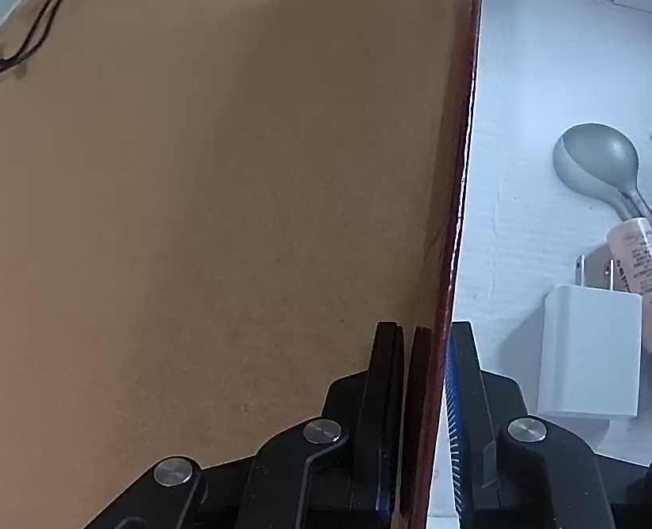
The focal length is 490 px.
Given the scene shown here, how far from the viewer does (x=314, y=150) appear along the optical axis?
223 mm

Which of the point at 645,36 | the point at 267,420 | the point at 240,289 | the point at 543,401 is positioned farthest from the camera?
the point at 645,36

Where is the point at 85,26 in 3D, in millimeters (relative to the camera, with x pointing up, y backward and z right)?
(161, -291, -183)

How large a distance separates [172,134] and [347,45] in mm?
106

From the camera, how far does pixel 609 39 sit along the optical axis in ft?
0.76

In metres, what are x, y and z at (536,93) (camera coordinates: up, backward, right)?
(0.087, -0.220, 0.106)

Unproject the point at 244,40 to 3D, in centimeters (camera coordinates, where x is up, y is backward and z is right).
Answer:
(12.7, -25.9, -5.2)

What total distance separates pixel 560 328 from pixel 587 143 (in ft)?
0.33

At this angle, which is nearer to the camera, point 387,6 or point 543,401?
point 543,401

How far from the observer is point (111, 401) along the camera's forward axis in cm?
19.0

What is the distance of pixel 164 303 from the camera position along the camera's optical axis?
20.3 cm

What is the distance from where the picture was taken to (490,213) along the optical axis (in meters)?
0.20

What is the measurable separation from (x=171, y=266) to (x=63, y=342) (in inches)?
2.60

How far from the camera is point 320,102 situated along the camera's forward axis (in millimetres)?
233

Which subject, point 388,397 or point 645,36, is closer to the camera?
point 388,397

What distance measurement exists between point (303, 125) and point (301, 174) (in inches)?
1.12

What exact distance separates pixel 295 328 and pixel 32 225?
0.521 ft

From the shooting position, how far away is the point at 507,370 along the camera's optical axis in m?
0.17

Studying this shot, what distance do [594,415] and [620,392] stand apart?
1.2 cm

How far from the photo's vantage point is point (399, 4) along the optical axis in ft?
0.84

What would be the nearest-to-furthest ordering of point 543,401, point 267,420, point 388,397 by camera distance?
point 388,397 → point 543,401 → point 267,420

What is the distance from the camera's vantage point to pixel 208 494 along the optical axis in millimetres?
75
